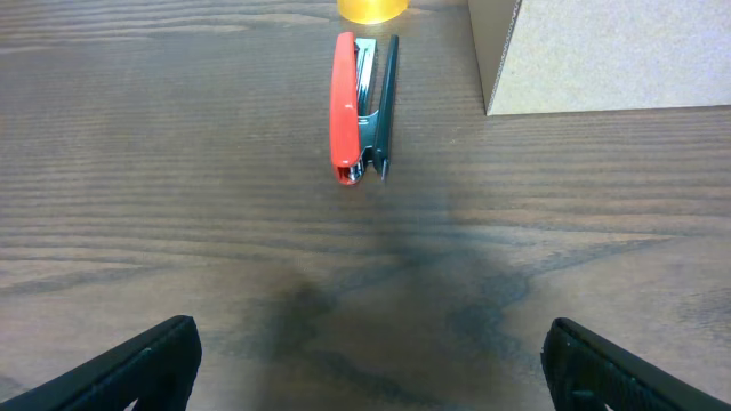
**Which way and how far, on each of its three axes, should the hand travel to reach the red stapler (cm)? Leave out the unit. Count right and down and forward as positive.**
[-0.4, -2.2, 12.9]

